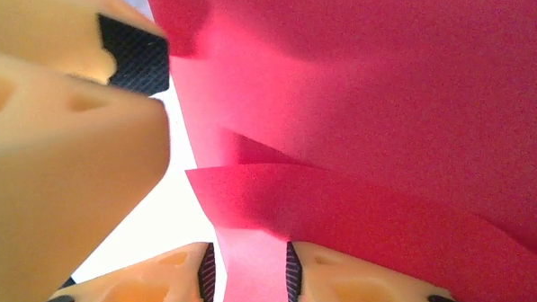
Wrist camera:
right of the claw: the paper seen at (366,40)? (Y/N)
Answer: Y
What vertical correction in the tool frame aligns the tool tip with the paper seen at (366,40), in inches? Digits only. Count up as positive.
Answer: +2.3
